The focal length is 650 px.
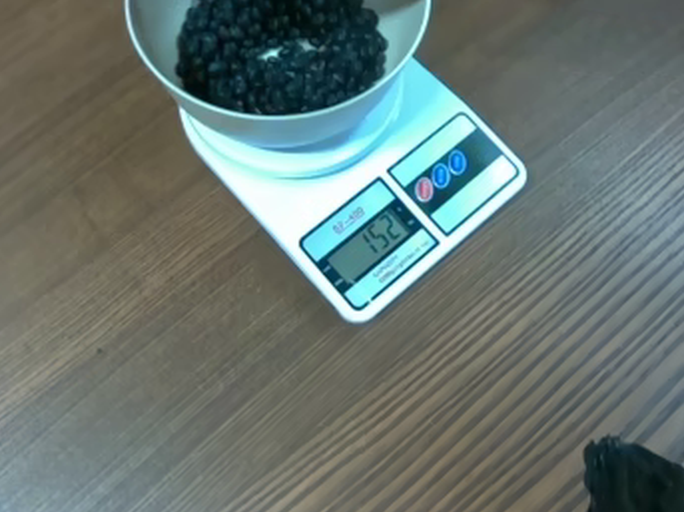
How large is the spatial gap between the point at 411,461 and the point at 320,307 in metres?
0.103

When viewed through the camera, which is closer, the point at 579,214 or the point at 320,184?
the point at 320,184

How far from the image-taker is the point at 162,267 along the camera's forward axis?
1.310ft

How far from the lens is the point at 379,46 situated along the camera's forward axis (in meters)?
0.399

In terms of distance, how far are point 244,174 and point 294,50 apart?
0.271ft

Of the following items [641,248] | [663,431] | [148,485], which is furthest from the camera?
[641,248]

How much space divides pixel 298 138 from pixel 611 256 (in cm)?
21.6

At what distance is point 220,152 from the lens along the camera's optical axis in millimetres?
388

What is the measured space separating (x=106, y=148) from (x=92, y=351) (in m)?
0.138

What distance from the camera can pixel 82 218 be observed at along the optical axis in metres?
0.408

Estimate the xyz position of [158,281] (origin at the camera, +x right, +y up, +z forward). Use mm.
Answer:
(-114, -16, 396)

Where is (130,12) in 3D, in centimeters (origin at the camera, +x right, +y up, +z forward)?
(-11.4, 13.1, 33.9)

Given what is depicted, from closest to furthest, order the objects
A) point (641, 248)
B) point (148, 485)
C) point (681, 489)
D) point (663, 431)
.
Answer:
point (681, 489) < point (148, 485) < point (663, 431) < point (641, 248)

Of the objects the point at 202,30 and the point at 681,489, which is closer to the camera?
the point at 681,489

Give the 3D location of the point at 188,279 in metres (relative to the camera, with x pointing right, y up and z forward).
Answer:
(-0.096, -0.015, 0.398)

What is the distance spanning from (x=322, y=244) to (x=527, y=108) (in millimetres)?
179

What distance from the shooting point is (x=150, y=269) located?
39.8cm

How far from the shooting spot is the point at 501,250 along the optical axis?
414 mm

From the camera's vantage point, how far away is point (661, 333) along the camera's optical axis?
40.2cm

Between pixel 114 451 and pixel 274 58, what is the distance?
250 mm

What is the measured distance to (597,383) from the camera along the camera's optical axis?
0.390 m

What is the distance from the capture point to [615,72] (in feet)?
1.517

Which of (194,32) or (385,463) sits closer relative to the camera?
(385,463)
